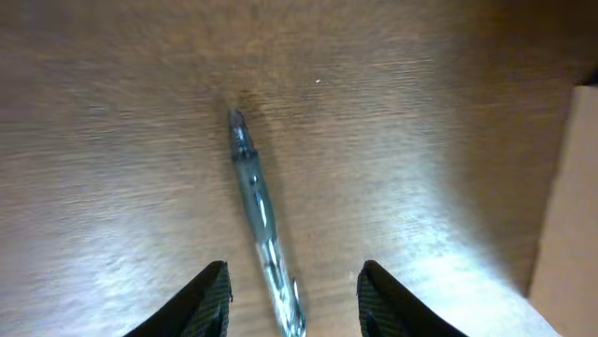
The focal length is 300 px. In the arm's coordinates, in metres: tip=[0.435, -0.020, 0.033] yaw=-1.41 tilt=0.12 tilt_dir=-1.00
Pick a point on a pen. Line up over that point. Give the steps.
Pen: at (254, 202)
Spot straight below the gripper: (287, 204)
Offset right in the picture ≈ -0.014 m
Offset up in the picture ≈ 0.004 m
Picture right, in the arm's axes = (cos(yaw), sin(yaw)) = (cos(-1.41), sin(-1.41)) = (0.160, -0.987)
Picture up, in the arm's axes = (-sin(yaw), cos(yaw)) = (0.987, 0.160)
Move = offset right · picture right + offset up · picture up = -0.014 · (0.160, -0.987) + 0.004 · (0.987, 0.160) = (0.002, 0.014) m
Target = tip + move = (0.435, -0.020) + (0.002, 0.014) = (0.437, -0.006) m
Distance to move = √(0.002² + 0.014²) = 0.014 m
Lined up before moving (within 0.02 m)? 0.014 < 0.02, so yes
